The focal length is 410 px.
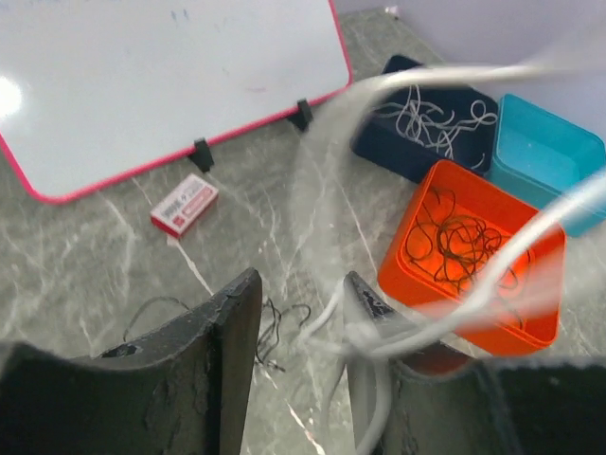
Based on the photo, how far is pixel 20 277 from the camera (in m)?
0.372

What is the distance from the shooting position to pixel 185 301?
39.4 centimetres

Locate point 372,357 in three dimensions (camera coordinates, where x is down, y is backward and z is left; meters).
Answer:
(0.024, -0.074, -0.013)

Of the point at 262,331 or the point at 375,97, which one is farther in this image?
the point at 375,97

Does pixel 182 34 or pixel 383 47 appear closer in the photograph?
pixel 182 34

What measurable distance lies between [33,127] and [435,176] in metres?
0.447

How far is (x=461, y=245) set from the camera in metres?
0.507

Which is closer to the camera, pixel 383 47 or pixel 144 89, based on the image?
pixel 144 89

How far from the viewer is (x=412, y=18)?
0.834 m

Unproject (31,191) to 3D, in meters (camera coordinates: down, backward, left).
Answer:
(-0.034, -0.390, 0.254)

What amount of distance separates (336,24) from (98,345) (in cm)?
48.0

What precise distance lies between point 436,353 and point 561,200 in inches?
22.40

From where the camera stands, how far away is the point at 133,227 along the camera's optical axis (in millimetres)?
424

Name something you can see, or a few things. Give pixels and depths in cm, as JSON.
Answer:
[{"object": "navy bin", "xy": [372, 142], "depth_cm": 53.3}]

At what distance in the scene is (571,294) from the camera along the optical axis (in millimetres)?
512

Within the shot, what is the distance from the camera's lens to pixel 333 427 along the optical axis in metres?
0.361

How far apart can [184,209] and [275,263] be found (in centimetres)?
11.0

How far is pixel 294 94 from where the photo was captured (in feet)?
1.732
